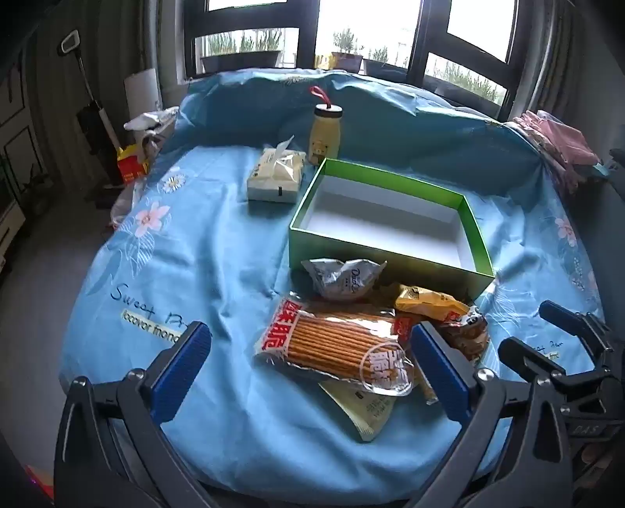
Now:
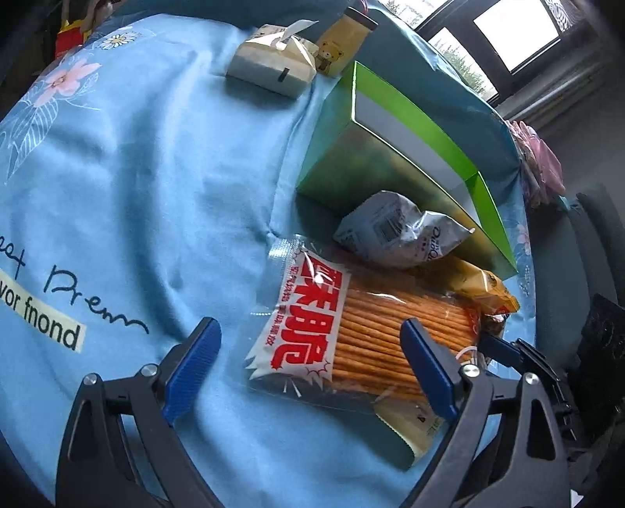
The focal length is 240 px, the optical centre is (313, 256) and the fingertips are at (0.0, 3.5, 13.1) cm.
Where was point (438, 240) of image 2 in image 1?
[359, 277]
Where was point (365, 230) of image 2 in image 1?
[316, 282]
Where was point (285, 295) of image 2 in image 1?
[273, 319]
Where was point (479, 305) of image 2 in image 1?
[414, 314]
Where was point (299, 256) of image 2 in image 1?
[284, 301]
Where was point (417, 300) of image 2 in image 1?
[353, 316]
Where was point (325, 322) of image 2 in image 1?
[286, 328]
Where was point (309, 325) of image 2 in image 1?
[279, 330]
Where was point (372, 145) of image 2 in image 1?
[303, 236]
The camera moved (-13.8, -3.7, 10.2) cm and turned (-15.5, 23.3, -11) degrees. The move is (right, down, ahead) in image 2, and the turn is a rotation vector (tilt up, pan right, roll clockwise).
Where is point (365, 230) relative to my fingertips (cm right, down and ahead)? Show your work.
Match in image 1: (316, 282)
Lens distortion: small
With the camera's turn undone = (316, 282) rotated by (15.5, -23.3, 11) degrees = (214, 205)
Parallax in x = 214 − 365 = -151 px
Pixels from centre = 214 − 313 = -99 px
Depth = (focal length × move right − pixels from centre × move ahead) ÷ parallax = (240 × (-13.8) − (-99) × 10.2) ÷ (-151) = (-3312 − (-1009.8)) ÷ (-151) = -2302.2 ÷ (-151) = 15.2 cm
Right of the camera = (x − centre x) × depth ÷ focal length = (365 − 313) × 15.2 ÷ 240 = 3.3 cm
Down from the camera = (y − centre y) × depth ÷ focal length = (230 − 256) × 15.2 ÷ 240 = -1.6 cm
Offset = (right, down, depth) − fingertips = (3.3, -1.6, 15.2) − (0.0, 3.5, 13.1) = (3.3, -5.1, 2.1) cm
Would closing now pinch that exact spot? no
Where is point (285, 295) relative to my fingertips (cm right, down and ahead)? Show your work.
Match in image 1: (273, 319)
Lens distortion: small
With the camera's turn undone = (273, 319) rotated by (15.5, -23.3, 11) degrees = (155, 237)
Parallax in x = 155 − 285 = -130 px
Pixels from centre = 155 − 313 = -158 px
Depth = (focal length × move right − pixels from centre × move ahead) ÷ parallax = (240 × (-13.8) − (-158) × 10.2) ÷ (-130) = (-3312 − (-1611.6)) ÷ (-130) = -1700.4 ÷ (-130) = 13.1 cm
Right of the camera = (x − centre x) × depth ÷ focal length = (285 − 313) × 13.1 ÷ 240 = -1.5 cm
Down from the camera = (y − centre y) × depth ÷ focal length = (295 − 256) × 13.1 ÷ 240 = 2.1 cm
Offset = (right, down, depth) − fingertips = (-1.5, 2.1, 13.1) − (0.0, 3.5, 13.1) = (-1.5, -1.4, 0.0) cm
Would closing now pinch that exact spot? maybe
